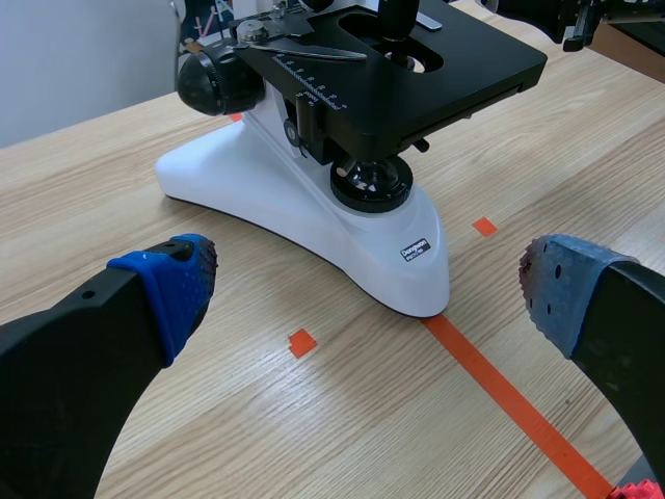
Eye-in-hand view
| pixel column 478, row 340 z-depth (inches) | 13 |
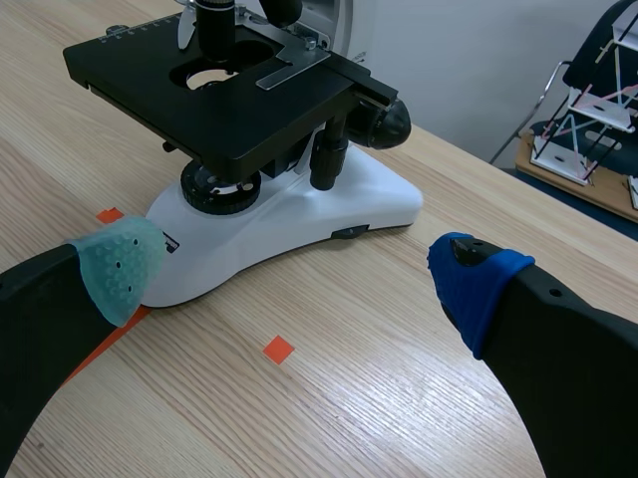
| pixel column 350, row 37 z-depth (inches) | 11 |
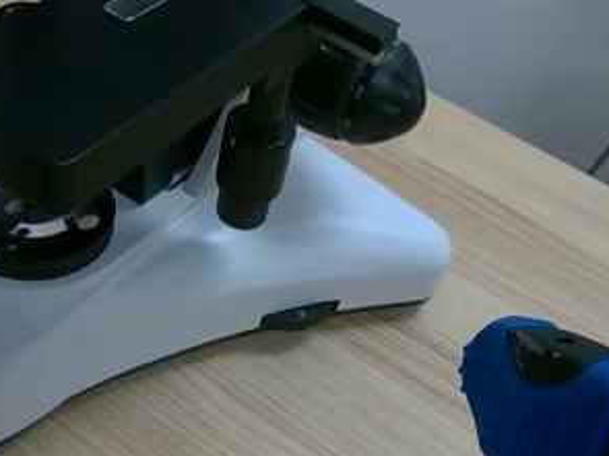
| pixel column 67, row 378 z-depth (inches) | 13 |
